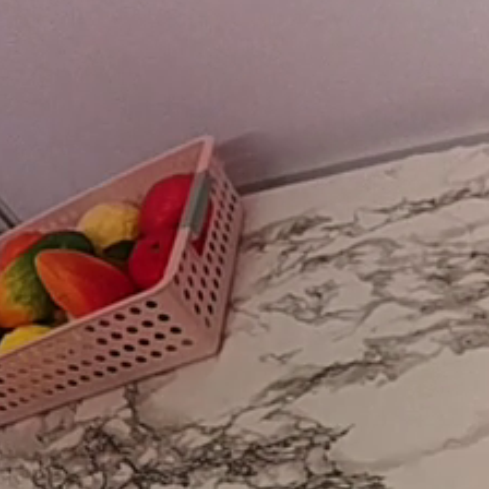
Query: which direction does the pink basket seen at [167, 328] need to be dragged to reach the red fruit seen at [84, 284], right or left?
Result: left
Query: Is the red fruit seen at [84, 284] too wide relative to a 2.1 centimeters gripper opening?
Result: yep
